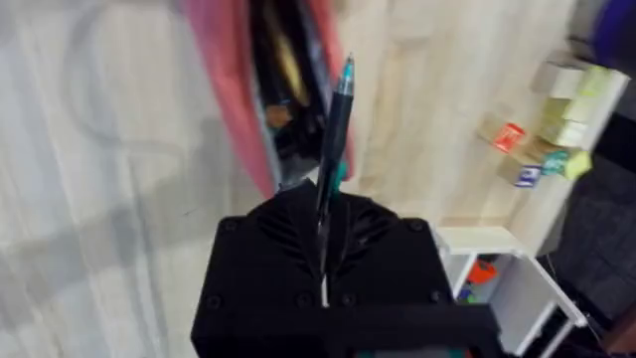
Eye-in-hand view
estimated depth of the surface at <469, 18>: 34 cm
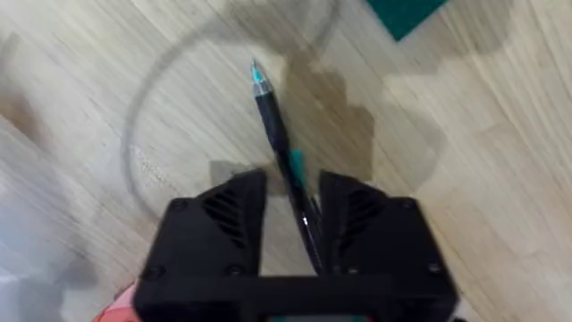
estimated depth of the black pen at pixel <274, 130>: 19 cm
